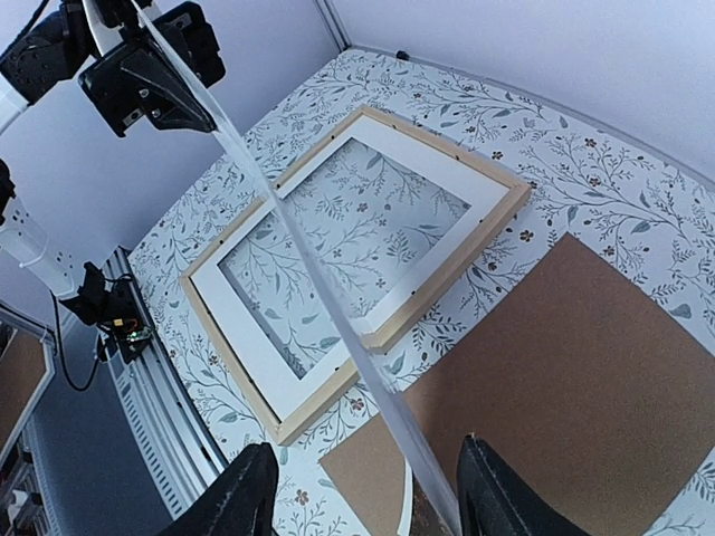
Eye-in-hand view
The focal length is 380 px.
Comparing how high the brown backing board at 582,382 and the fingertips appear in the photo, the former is higher.
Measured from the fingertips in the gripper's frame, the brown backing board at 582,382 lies 23.2 centimeters right, 16.7 centimeters down and 19.1 centimeters forward.
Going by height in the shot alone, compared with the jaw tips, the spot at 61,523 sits lower.
